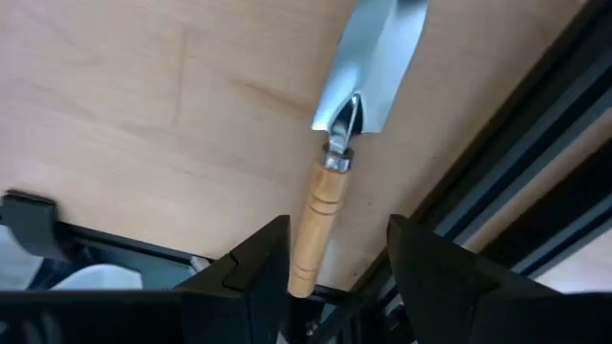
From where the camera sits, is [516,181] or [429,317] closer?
[429,317]

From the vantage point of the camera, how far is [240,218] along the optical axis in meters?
0.201

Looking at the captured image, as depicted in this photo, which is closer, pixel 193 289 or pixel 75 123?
pixel 193 289

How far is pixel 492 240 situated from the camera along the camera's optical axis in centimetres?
18.5

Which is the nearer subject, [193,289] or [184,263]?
[193,289]

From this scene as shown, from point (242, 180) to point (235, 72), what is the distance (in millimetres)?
64

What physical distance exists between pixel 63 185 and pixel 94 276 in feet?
0.274

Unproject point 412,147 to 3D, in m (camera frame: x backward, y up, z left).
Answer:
(-0.157, 0.013, -0.054)

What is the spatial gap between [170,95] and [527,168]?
0.173m

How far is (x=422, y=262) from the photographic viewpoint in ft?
0.259

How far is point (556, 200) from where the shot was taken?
0.524 feet

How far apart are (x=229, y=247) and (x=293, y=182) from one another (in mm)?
79

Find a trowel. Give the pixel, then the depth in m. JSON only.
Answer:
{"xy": [359, 105], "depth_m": 0.135}

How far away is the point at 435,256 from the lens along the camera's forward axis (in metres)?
0.073

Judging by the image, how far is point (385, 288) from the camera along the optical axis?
0.649ft

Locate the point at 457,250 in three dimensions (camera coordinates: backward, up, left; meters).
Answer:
(-0.076, -0.019, -0.037)

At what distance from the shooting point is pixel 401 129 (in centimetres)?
15.0

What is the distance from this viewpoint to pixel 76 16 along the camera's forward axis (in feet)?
0.415
